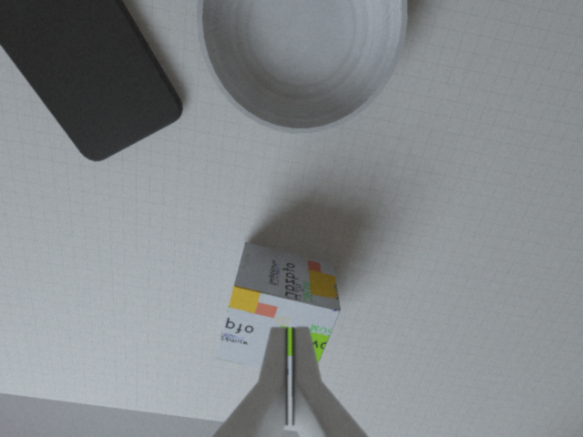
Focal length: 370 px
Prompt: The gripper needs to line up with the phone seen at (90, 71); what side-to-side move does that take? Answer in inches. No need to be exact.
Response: 5 in to the left

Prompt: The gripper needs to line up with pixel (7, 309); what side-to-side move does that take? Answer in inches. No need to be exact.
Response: 9 in to the left

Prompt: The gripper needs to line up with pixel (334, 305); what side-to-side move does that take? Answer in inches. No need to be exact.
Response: 1 in to the right

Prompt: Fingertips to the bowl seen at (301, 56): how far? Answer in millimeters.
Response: 179 mm

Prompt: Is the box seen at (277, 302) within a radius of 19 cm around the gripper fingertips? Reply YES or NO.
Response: YES

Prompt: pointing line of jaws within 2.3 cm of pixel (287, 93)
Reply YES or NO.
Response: NO

